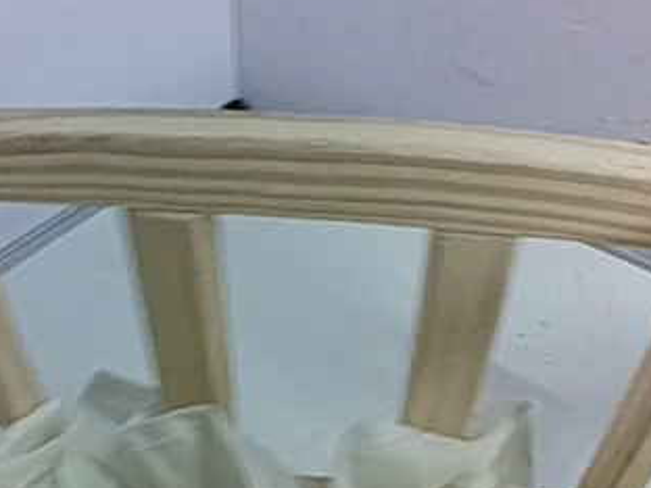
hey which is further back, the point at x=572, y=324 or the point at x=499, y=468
The point at x=572, y=324
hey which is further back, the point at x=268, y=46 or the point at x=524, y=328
The point at x=268, y=46
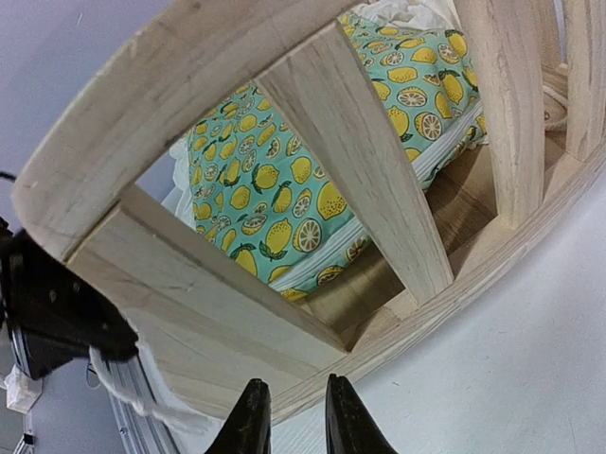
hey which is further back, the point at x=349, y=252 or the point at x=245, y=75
The point at x=349, y=252
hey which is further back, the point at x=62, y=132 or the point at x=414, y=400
The point at x=414, y=400
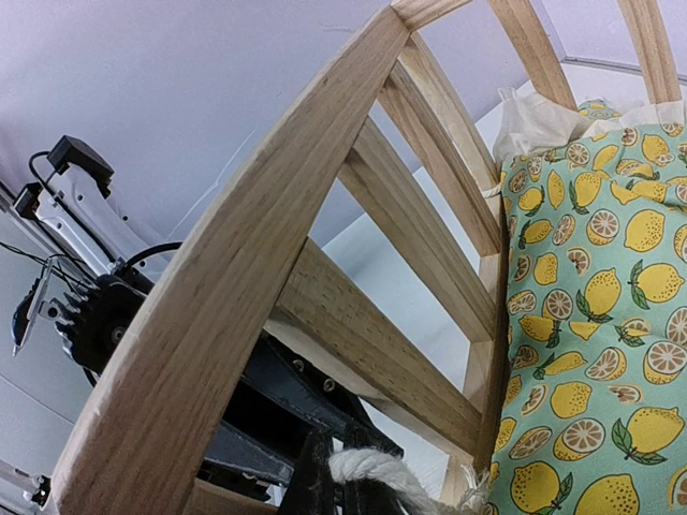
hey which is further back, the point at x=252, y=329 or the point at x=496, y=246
The point at x=496, y=246
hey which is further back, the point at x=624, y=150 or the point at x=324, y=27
The point at x=324, y=27
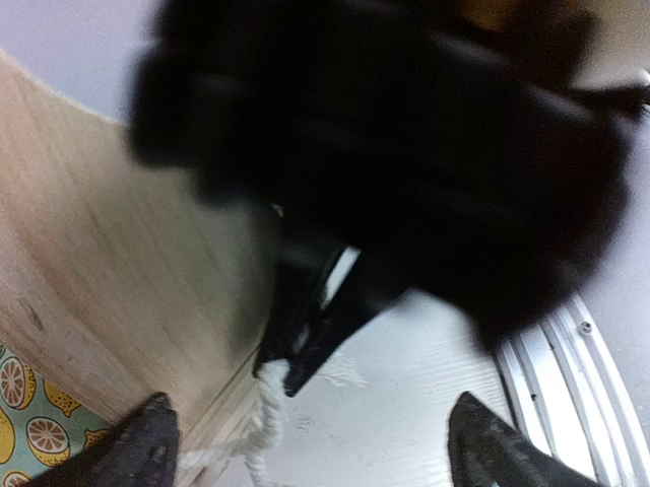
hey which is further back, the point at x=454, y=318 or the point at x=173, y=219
The point at x=454, y=318
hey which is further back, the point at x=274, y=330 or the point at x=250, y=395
The point at x=250, y=395
